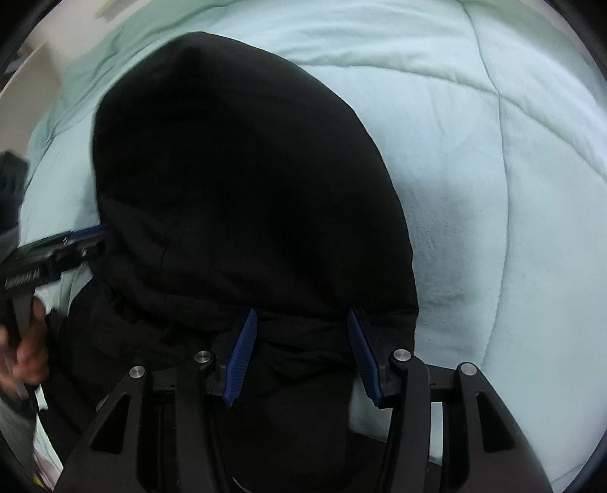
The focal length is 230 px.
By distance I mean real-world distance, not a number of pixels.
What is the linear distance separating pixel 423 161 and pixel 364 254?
7.3cm

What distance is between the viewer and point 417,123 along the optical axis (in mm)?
128

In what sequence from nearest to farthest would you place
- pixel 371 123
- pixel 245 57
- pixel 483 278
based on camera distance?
1. pixel 245 57
2. pixel 483 278
3. pixel 371 123

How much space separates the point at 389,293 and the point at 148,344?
0.151 metres

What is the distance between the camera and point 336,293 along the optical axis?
0.114 metres

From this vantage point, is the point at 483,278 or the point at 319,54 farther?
the point at 319,54

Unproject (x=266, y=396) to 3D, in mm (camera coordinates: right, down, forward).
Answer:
(-20, 74, 107)

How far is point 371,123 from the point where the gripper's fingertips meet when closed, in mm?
133

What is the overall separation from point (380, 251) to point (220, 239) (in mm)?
80

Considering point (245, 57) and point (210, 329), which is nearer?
point (245, 57)

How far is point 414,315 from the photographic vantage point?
10.8 centimetres

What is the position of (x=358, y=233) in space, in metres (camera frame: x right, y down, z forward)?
(0.026, -0.011, 0.109)

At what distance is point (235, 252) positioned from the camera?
0.375 feet

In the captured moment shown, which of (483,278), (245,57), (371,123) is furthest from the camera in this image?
(371,123)

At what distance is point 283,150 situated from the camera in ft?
0.311

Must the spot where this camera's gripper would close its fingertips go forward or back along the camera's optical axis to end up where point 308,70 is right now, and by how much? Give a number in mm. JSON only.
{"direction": "forward", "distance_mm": 26}

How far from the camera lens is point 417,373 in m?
0.064

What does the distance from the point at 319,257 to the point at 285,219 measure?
0.024m

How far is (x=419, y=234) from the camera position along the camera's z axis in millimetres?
116

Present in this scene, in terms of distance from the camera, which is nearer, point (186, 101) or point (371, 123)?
point (186, 101)

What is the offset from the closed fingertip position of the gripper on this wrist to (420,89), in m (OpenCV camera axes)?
(0.090, -0.167, 0.003)

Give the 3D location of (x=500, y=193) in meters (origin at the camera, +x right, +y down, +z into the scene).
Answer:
(0.128, -0.041, 0.109)

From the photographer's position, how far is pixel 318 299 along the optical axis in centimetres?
11.6

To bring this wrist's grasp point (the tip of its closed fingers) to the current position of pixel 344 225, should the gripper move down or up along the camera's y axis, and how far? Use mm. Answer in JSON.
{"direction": "up", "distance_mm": 51}

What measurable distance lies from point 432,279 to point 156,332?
16.8 centimetres

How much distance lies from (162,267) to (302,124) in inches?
4.15

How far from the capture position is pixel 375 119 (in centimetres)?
13.5
